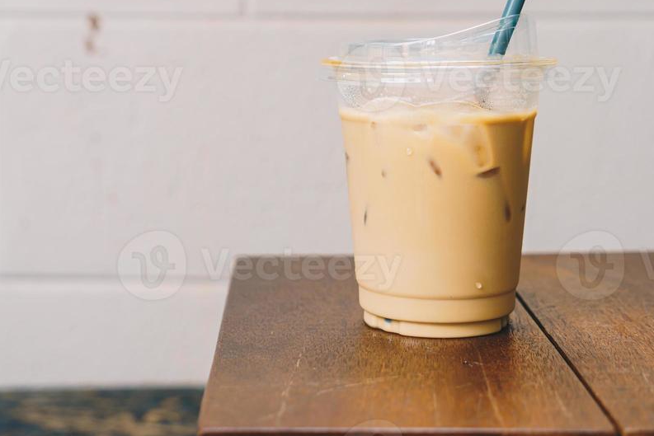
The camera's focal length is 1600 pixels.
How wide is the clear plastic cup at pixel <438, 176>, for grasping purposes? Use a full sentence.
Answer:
For the clear plastic cup at pixel <438, 176>, the width is 76 mm.
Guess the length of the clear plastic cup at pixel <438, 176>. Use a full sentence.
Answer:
The span of the clear plastic cup at pixel <438, 176> along its longest direction is 128 mm.
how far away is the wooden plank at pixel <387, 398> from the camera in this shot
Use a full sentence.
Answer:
As far as I can tell, the wooden plank at pixel <387, 398> is 619 mm from the camera.
